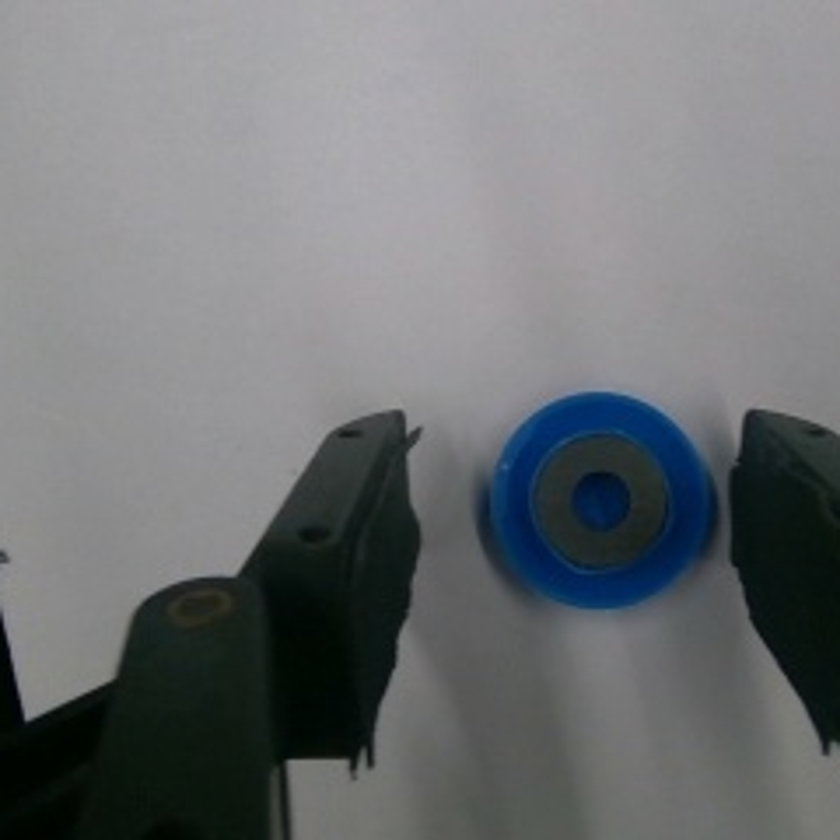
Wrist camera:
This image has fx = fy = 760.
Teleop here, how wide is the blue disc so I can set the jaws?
About 0.029 m

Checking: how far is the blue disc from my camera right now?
About 0.105 m

